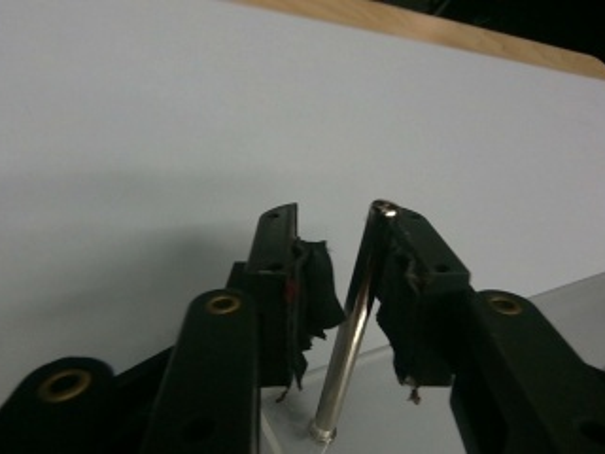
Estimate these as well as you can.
How far back from the lens is the upright metal pin @ 354,331?
=> The depth is 97 mm.
Roughly how much farther back than the point at 380,279 is the point at 397,201?
=> Roughly 95 mm.
Is the distance from the camera to the point at 142,231 greater than the distance to the point at 207,133? Reply YES or NO.
=> NO.
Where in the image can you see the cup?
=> I can't spot any cup.
